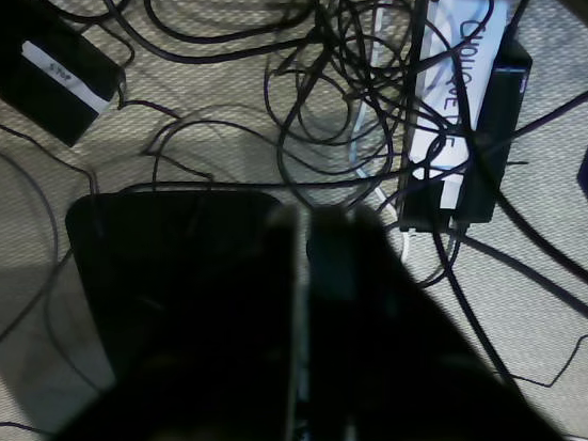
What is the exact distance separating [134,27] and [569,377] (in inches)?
31.36

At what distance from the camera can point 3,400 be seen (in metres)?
1.014

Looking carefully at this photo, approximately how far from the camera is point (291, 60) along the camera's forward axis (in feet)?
2.149

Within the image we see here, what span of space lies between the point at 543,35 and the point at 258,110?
318 mm

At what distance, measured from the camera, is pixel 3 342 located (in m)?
0.936

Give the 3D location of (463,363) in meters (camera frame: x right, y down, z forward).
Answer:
(0.023, 0.020, 0.076)

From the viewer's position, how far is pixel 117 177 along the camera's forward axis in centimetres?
75.8

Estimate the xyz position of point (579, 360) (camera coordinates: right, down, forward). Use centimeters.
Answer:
(45.0, 21.9, 86.9)

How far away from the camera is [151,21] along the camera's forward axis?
25.67 inches

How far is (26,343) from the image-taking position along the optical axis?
0.932 meters

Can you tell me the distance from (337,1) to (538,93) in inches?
9.59

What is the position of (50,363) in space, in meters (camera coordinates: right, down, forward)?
(-0.397, 0.236, 0.951)

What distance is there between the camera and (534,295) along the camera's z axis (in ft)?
2.672

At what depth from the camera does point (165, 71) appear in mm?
680

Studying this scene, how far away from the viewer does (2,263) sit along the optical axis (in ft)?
2.795
